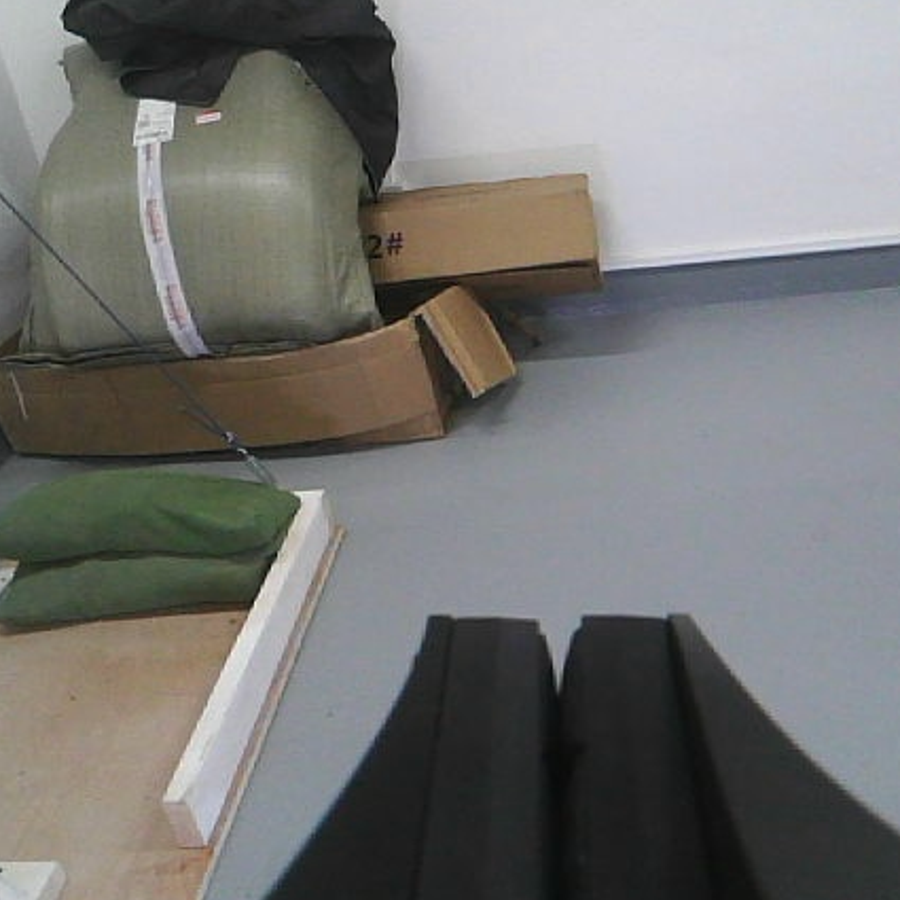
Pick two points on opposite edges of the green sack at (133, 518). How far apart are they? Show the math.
True size ≈ 13.4 cm
Edge pixels: (132, 469), (134, 551)
Apparent size = sqrt((134 - 132)^2 + (551 - 469)^2) = 82 px
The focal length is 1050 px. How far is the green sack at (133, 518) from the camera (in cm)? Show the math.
Depth = focal length * true size / apparent size = 1050 * 13.4 / 82 = 171.6 cm
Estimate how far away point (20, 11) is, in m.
2.257
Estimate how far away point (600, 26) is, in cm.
220.4
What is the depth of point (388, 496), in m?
1.897
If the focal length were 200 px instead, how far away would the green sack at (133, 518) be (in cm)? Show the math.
Depth = focal length * true size / apparent size = 200 * 13.4 / 82 = 32.7 cm
